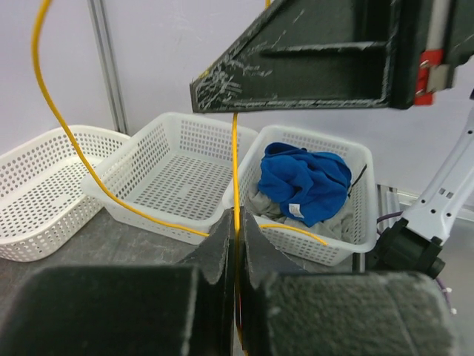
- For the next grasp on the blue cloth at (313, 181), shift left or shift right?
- Right, judging by the image.
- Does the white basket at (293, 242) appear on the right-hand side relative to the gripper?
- yes
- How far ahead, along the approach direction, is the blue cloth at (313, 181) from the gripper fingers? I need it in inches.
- 10.2 inches.
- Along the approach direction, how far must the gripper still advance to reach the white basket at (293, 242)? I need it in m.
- 0.157 metres ahead.
